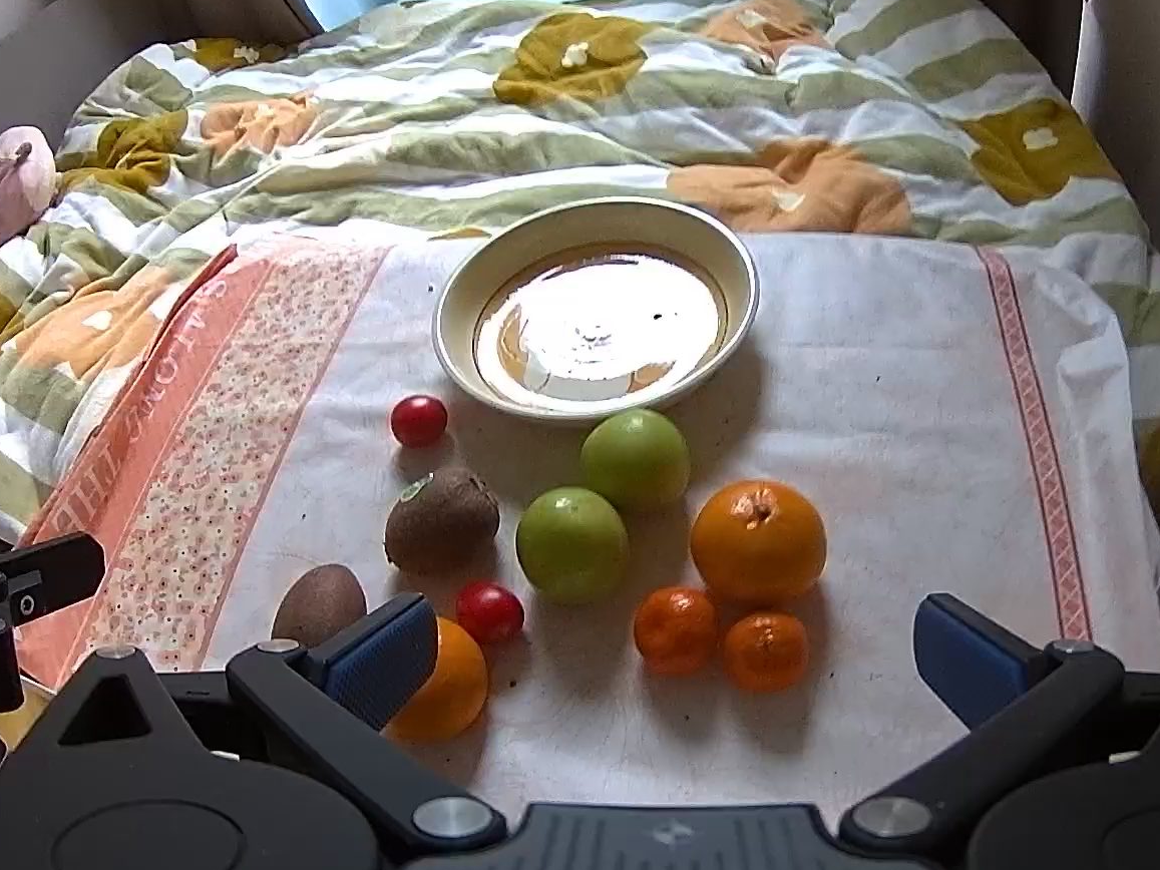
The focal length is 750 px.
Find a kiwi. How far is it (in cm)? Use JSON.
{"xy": [444, 515], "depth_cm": 35.2}
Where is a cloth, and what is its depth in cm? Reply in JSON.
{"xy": [939, 393], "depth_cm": 42.3}
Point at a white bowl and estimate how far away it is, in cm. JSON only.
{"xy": [634, 258], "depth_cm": 51.0}
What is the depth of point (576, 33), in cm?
107.8
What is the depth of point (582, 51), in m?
1.056
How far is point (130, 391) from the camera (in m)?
0.447
